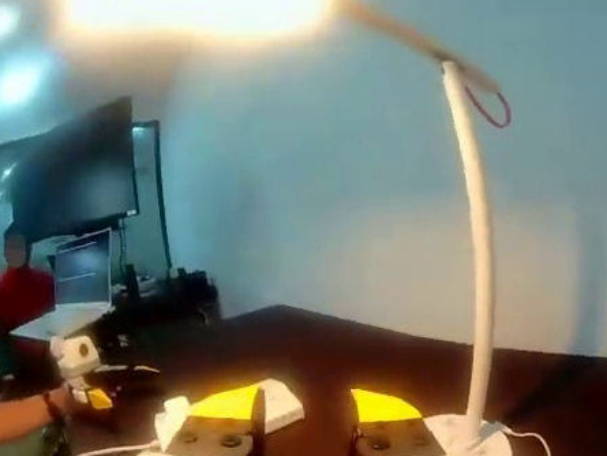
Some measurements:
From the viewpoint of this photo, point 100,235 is 0.76m away.
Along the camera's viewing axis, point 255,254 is 1.15m out.
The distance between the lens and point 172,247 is 2.55m.
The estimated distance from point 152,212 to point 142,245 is 0.35m.
